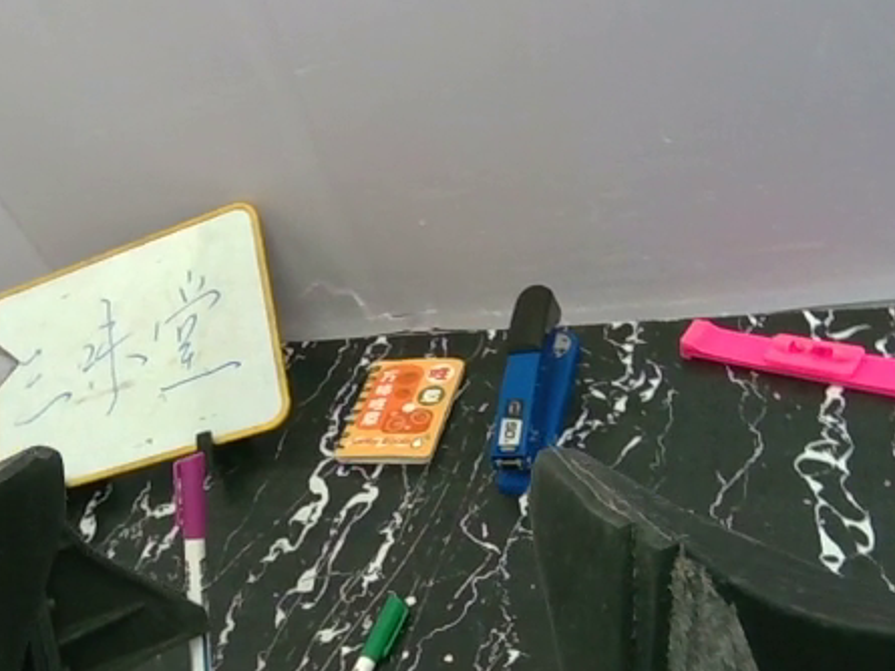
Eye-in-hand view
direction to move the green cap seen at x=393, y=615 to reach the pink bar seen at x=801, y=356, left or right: right
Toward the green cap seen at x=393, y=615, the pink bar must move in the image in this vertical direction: down.
